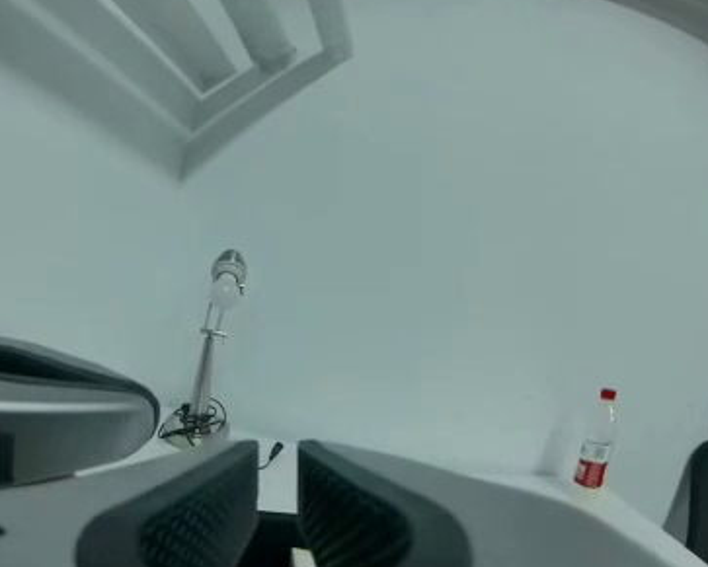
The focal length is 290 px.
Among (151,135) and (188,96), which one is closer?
(151,135)

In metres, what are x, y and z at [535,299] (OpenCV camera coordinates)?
(0.413, 0.032, 0.657)

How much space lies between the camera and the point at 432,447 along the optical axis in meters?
0.625

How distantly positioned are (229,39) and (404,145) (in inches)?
26.69

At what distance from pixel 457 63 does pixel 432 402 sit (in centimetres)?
90.6

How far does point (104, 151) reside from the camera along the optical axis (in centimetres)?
51.9

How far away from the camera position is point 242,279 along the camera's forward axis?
439 millimetres

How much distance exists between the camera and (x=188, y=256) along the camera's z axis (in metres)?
0.755

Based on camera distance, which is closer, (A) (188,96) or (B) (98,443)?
(B) (98,443)

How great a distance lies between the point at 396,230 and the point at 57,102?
0.840 m

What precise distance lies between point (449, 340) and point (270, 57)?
3.137ft

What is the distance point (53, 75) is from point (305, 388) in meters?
0.948

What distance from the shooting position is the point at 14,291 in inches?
12.84

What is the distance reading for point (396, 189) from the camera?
723mm

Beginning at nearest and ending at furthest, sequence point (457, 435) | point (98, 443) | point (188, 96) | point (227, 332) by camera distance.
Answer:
point (98, 443) → point (457, 435) → point (227, 332) → point (188, 96)

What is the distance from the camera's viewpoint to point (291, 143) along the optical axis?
77.3 cm

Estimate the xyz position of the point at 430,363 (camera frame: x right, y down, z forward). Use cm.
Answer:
(17.2, 17.4, 65.6)

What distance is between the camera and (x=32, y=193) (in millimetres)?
352

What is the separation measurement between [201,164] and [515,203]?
872 millimetres

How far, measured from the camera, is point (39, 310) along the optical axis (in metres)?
0.380

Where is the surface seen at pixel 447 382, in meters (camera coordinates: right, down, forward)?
(0.212, 0.215, 0.647)

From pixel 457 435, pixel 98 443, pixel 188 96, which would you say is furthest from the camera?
pixel 188 96
